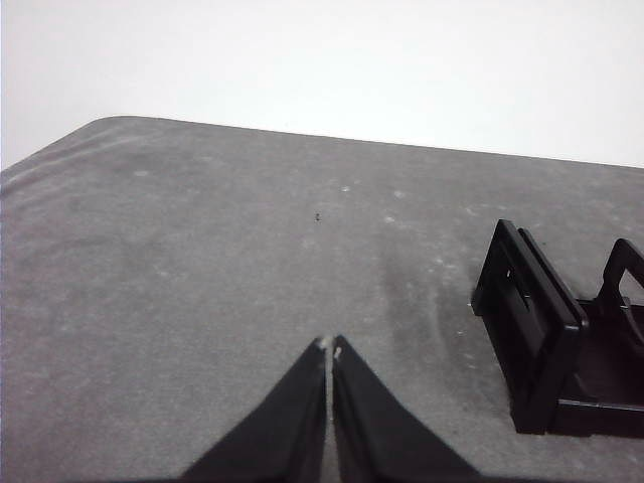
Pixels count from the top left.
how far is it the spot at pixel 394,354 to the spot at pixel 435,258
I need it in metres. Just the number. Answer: 0.143
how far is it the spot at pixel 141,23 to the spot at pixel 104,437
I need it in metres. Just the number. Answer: 0.594
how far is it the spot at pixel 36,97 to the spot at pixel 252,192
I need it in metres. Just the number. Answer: 0.438
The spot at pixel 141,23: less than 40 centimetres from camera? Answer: No
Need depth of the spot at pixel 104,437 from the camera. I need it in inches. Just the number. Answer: 9.4
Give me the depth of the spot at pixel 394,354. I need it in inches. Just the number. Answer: 12.2
